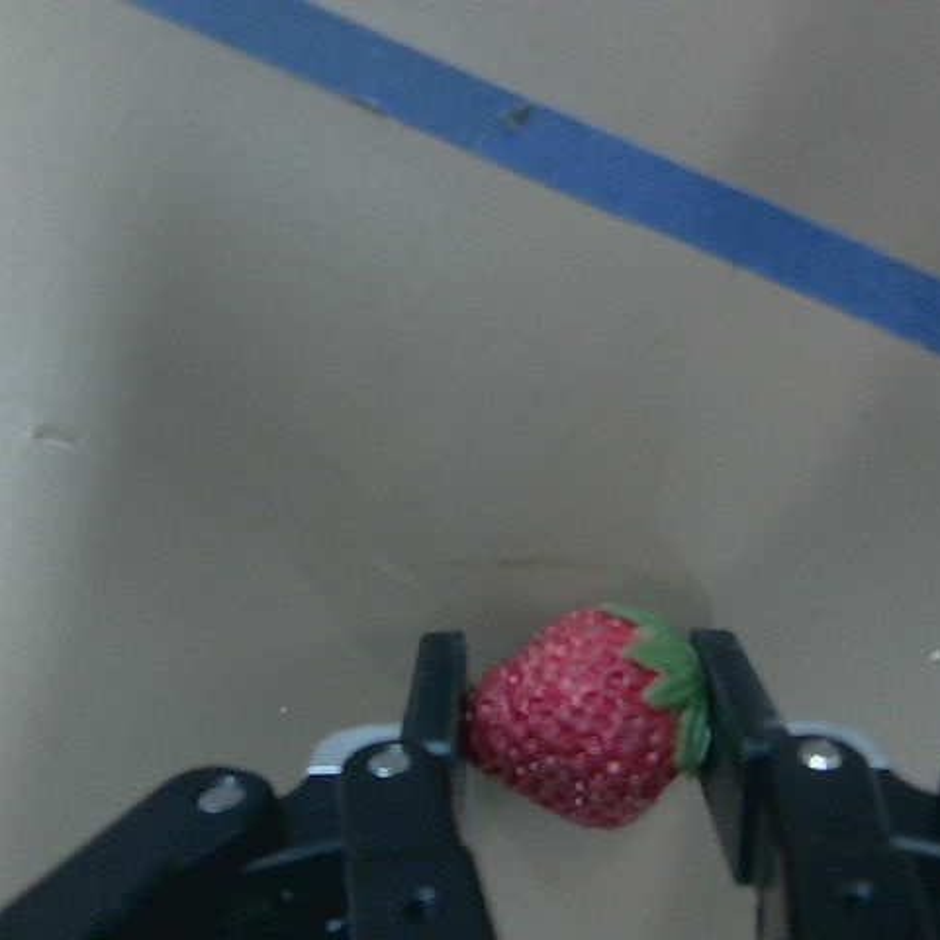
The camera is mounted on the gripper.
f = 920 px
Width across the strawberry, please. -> 35 mm
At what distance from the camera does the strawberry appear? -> 133 mm
